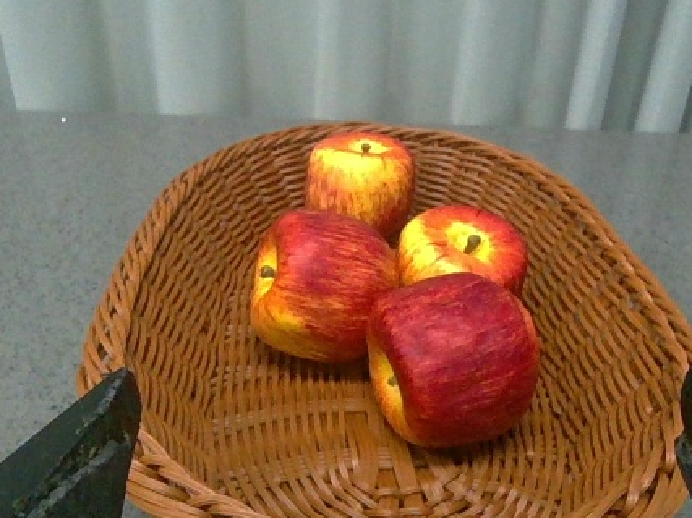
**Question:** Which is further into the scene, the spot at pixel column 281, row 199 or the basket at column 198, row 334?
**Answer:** spot at pixel column 281, row 199

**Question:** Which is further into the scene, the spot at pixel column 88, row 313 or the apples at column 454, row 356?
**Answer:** spot at pixel column 88, row 313

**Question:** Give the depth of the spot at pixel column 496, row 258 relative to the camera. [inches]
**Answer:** 12.1

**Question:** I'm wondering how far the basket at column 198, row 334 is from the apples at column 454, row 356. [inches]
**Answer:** 5.5

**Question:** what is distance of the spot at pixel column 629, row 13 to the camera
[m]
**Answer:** 0.628

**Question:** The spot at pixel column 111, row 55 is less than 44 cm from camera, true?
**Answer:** No

